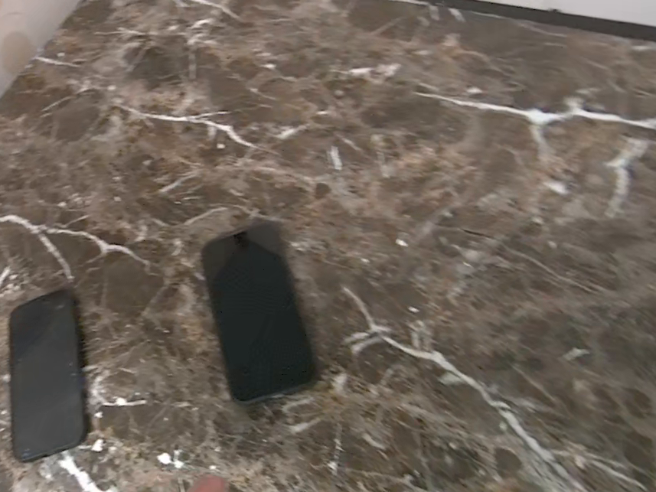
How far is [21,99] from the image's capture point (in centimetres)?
62.4

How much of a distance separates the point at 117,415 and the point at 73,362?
6.5cm

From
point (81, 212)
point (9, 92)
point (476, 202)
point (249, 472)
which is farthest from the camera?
point (9, 92)

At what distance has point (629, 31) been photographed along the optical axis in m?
0.552

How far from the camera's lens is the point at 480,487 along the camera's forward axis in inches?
14.18

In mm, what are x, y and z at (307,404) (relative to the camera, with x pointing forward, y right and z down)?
(393, -18, 113)

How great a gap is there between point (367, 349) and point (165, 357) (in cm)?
16.6

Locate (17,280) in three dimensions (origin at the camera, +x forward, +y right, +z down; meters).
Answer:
(0.479, -0.326, 0.031)

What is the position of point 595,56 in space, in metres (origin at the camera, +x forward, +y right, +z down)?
(0.529, 0.206, -0.143)

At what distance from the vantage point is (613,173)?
471 mm

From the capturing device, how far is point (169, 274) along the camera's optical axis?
1.519 feet

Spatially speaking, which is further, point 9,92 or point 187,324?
point 9,92

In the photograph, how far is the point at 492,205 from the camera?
0.466 meters

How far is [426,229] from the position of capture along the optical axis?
1.510ft

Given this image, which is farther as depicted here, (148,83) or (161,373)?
(148,83)

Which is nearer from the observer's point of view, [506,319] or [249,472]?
[249,472]

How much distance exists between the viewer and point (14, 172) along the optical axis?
55.8cm

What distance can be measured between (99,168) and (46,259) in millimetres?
115

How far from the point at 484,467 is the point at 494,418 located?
0.031 m

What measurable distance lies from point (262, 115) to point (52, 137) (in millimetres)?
264

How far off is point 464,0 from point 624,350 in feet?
1.195

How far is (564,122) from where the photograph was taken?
49.9 centimetres

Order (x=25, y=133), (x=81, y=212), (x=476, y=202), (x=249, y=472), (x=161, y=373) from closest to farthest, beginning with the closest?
(x=249, y=472), (x=161, y=373), (x=476, y=202), (x=81, y=212), (x=25, y=133)
